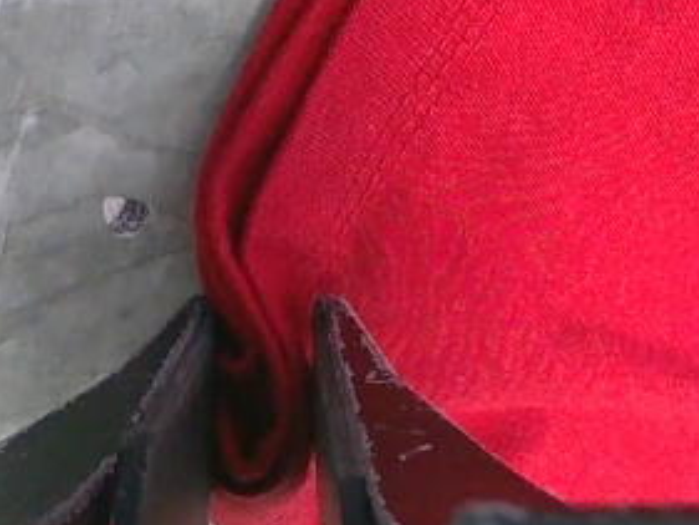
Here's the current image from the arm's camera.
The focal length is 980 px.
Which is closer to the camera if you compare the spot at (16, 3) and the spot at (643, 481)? It looks like the spot at (16, 3) is nearer.
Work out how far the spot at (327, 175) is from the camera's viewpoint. The camera is 14.4 centimeters from the spot at (327, 175).
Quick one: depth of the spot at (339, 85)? Depth: 13.8 centimeters.
